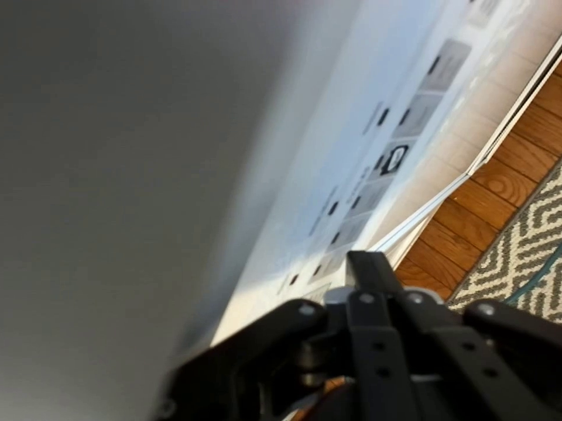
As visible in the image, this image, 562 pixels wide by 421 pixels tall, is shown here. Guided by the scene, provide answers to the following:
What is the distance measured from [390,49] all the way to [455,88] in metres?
0.06

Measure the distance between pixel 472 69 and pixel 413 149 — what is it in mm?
37

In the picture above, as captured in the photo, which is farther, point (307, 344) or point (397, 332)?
point (307, 344)

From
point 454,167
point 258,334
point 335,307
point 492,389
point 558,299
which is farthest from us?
point 558,299

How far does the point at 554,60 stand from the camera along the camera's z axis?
0.57m

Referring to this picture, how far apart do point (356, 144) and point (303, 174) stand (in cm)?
2.6

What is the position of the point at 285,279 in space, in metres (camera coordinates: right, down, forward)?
(0.002, 0.026, 0.164)

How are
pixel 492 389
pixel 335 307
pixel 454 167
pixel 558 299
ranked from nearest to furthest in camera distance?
pixel 492 389
pixel 335 307
pixel 454 167
pixel 558 299

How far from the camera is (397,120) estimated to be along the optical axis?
0.480 feet

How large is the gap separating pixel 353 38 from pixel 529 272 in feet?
2.78

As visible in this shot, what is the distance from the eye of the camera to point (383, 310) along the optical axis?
0.11 m

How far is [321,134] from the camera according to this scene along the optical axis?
11.6 cm

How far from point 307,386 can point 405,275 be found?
865 millimetres

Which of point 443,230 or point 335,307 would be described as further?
point 443,230

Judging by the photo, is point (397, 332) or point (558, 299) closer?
point (397, 332)

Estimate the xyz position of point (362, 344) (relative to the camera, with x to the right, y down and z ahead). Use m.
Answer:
(0.018, 0.029, 0.092)

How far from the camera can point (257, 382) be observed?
0.335 feet

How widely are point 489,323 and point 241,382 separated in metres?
0.07

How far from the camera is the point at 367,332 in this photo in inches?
3.81

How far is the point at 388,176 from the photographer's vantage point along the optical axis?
0.17 metres

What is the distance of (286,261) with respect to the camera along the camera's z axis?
0.497ft

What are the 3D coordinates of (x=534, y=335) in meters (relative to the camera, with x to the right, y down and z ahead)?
(0.062, 0.031, 0.104)

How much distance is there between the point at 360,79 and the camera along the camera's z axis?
0.373ft
